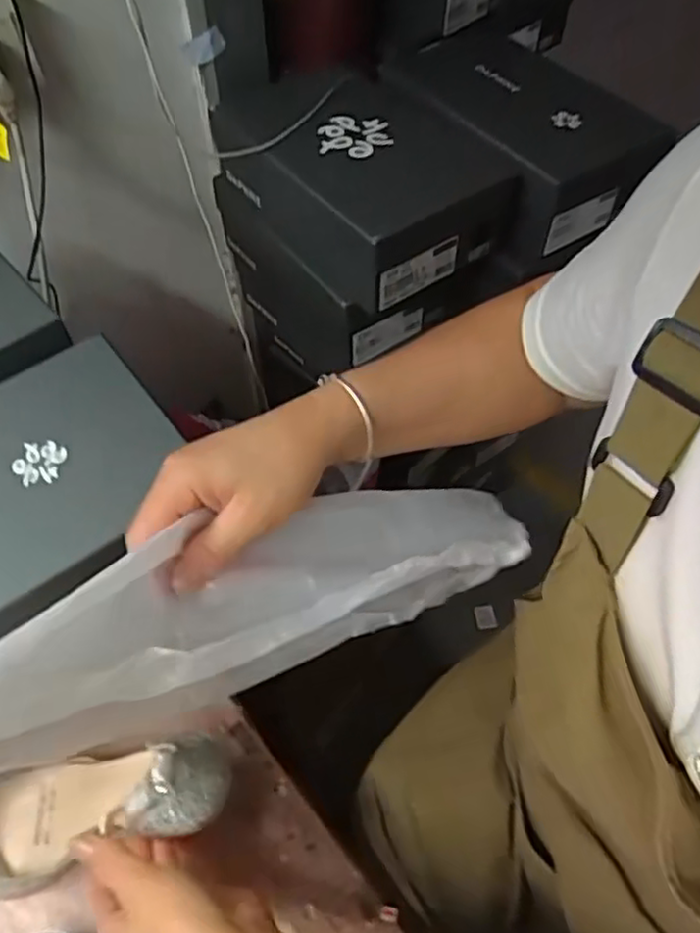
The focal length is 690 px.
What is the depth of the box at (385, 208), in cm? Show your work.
Edges: (260, 87), (450, 274)
Physical size ≈ 29.3 cm
Size in pixels = √((450 - 260)² + (274 - 87)²) = 267 px
Depth = focal length × physical size / size in pixels = 690 × 29.3 / 267 = 75.7 cm
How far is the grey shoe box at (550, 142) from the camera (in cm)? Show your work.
Edges: (426, 48), (568, 260)
Physical size ≈ 30.3 cm
Size in pixels = √((568 - 426)² + (260 - 48)²) = 255 px
Depth = focal length × physical size / size in pixels = 690 × 30.3 / 255 = 82.0 cm
